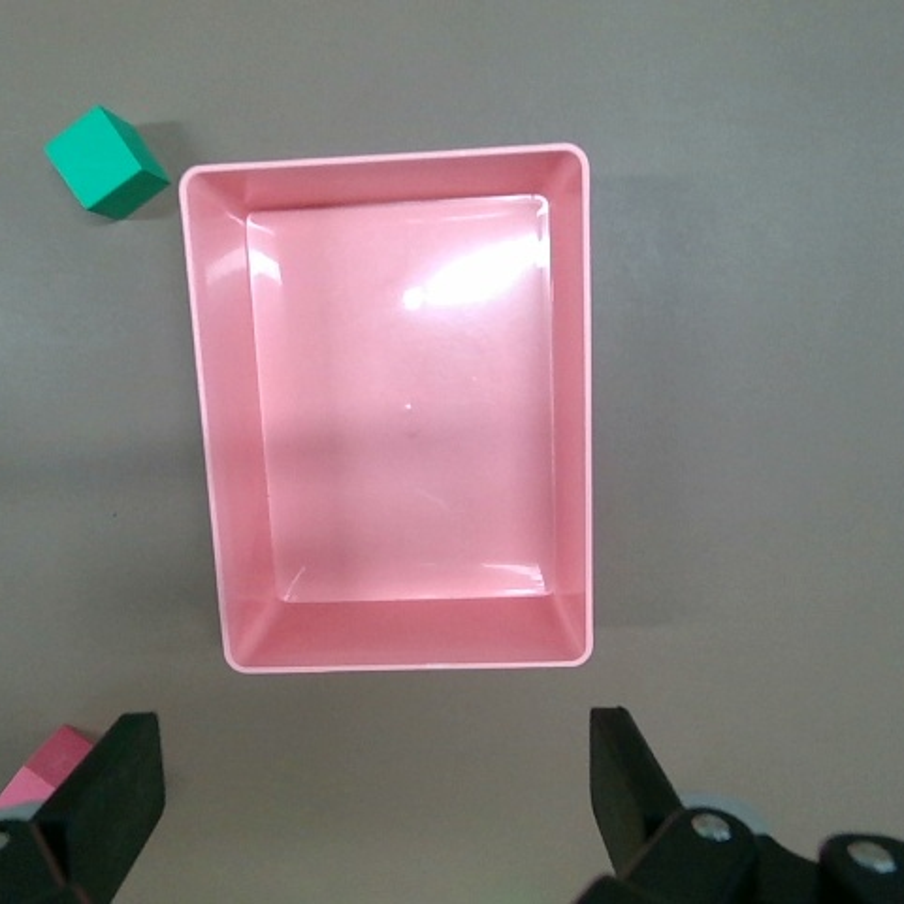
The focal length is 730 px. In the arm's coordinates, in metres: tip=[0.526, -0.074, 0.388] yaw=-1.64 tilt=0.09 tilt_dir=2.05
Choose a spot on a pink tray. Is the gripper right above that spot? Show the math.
Pink tray: pixel (388, 302)
Spot straight below the gripper: (443, 450)
Gap right in the image ≈ -0.039 m
Gap up in the image ≈ 0.111 m
Image right, in the arm's axes = (cos(yaw), sin(yaw)) = (cos(-1.64), sin(-1.64)) = (-0.069, -0.998)
Image up, in the arm's axes = (-sin(yaw), cos(yaw)) = (0.998, -0.069)
Move = gap right · image right + gap up · image up = -0.039 · (-0.069, -0.998) + 0.111 · (0.998, -0.069) = (0.113, 0.031) m
Target = tip + move = (0.526, -0.074) + (0.113, 0.031) = (0.639, -0.043) m
Distance to move = √(0.113² + 0.031²) = 0.117 m
Lined up (within 0.02 m)? 0.117 ≥ 0.02, so no
